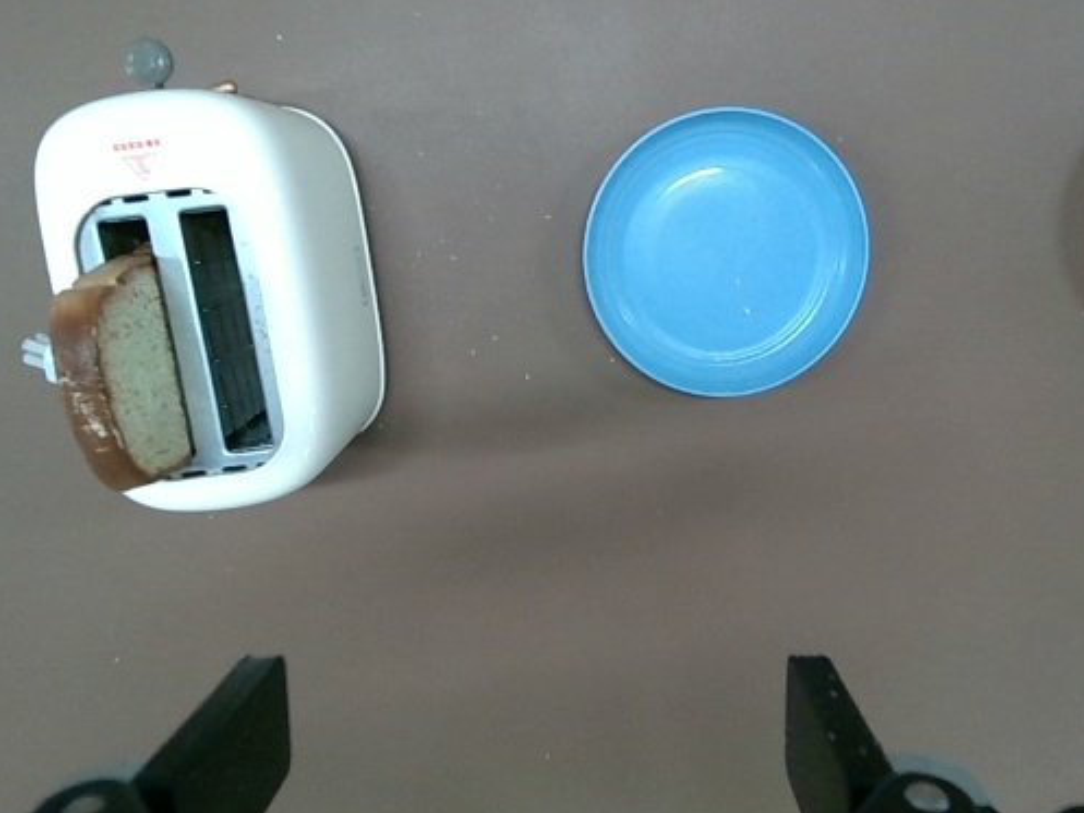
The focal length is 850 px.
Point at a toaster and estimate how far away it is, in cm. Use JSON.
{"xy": [241, 190], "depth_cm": 42.8}
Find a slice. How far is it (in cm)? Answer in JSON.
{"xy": [110, 328], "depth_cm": 38.3}
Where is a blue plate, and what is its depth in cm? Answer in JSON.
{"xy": [725, 251], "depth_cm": 60.0}
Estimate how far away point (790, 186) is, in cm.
59.1
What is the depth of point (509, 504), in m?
0.63
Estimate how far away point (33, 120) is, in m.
0.57
